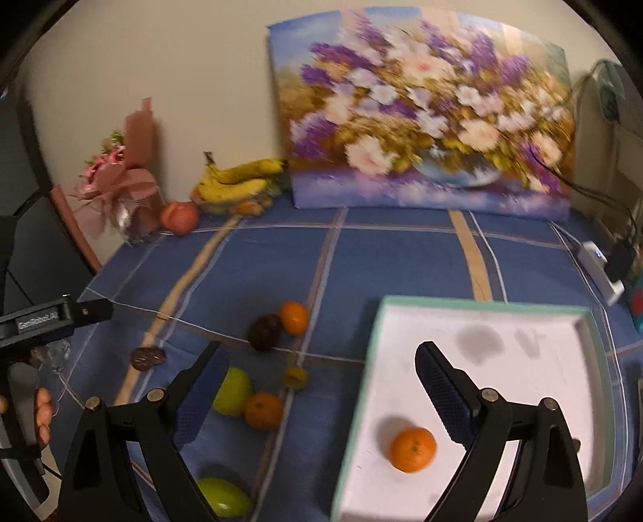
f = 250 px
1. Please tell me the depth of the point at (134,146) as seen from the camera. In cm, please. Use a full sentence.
The camera sees the point at (134,146) at a depth of 37.0cm.
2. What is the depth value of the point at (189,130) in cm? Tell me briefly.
The point at (189,130) sits 47.2cm from the camera.
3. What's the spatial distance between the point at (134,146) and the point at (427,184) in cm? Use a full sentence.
In the real scene, the point at (134,146) and the point at (427,184) are separated by 60.7cm, point to point.
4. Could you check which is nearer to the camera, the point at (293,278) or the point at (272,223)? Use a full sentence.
Between the point at (293,278) and the point at (272,223), the one closer to the camera is the point at (293,278).
